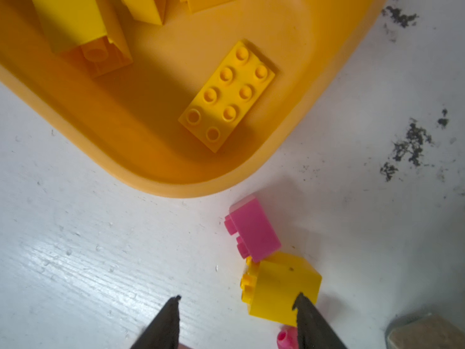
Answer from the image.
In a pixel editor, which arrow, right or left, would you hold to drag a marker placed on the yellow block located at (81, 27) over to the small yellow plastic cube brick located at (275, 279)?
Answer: Right.
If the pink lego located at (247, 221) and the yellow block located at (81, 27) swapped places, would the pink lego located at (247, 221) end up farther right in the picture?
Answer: No.
